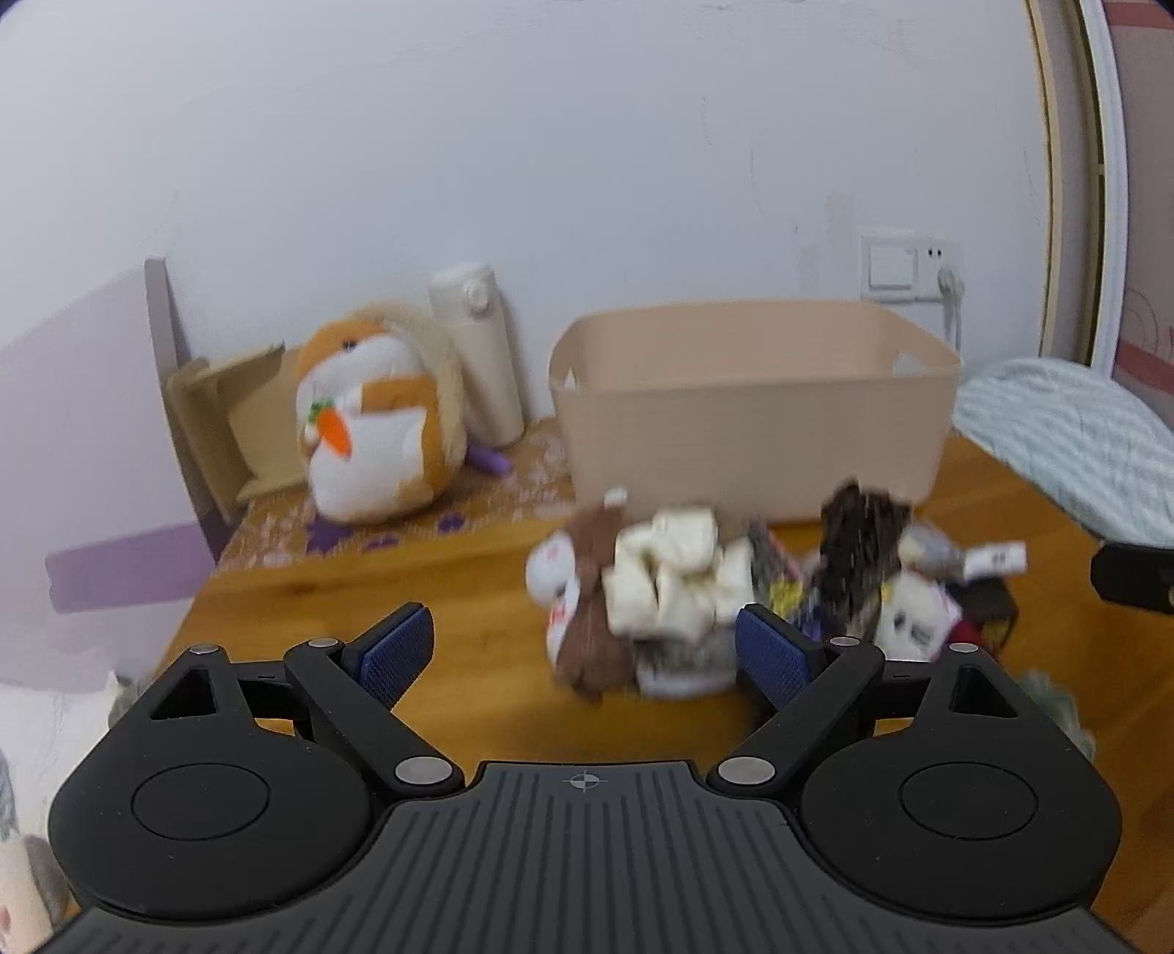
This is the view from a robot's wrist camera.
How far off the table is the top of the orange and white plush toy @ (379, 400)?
Roughly 16.3 centimetres
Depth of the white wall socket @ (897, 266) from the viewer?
Roughly 56.3 centimetres
